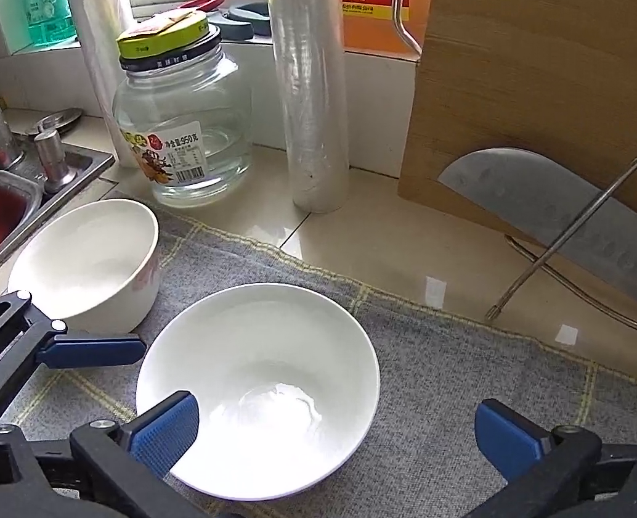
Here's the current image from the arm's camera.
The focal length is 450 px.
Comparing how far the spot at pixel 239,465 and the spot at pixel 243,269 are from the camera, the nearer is the spot at pixel 239,465.
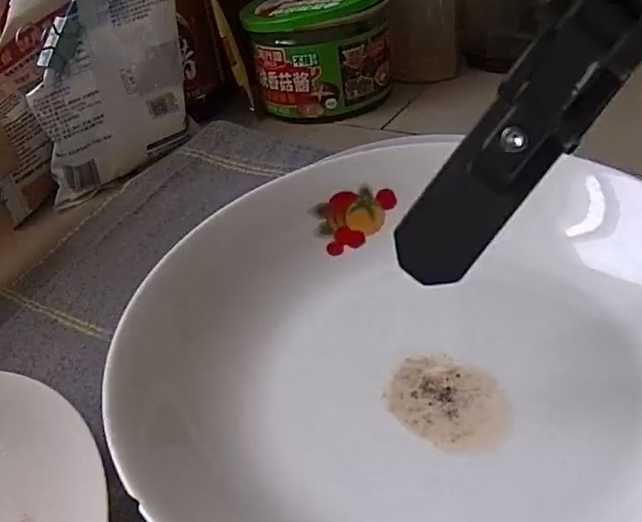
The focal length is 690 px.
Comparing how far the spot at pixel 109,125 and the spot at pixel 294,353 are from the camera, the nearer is the spot at pixel 294,353.
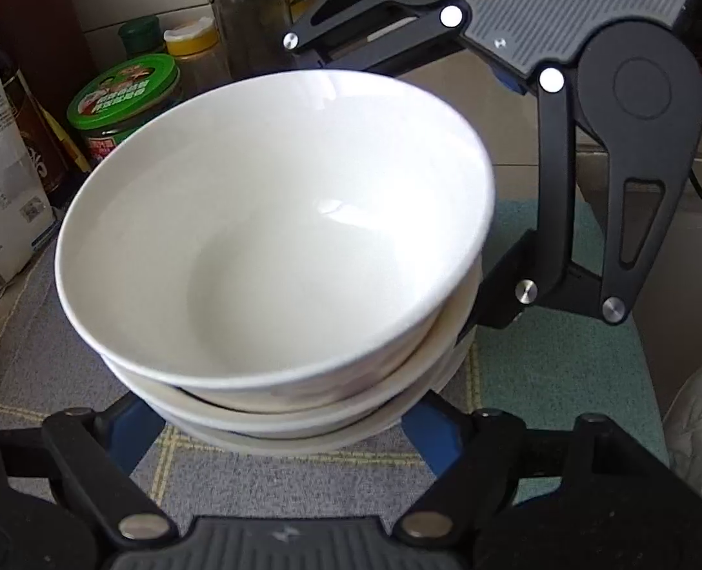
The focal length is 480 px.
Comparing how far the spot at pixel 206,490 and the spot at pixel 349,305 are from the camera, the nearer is the spot at pixel 349,305.
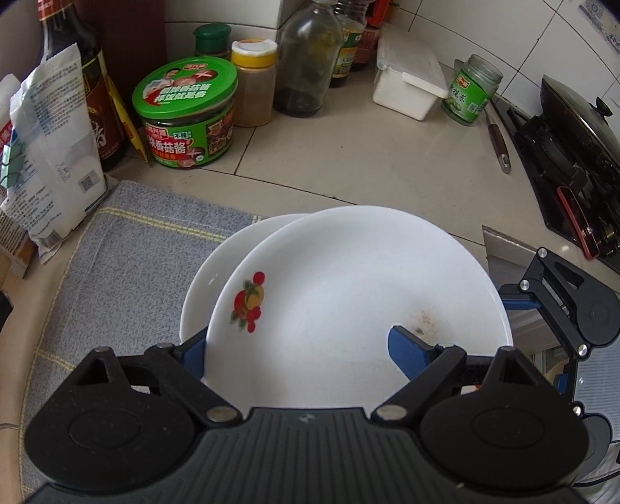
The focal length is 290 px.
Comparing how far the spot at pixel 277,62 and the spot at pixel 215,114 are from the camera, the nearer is the spot at pixel 215,114.
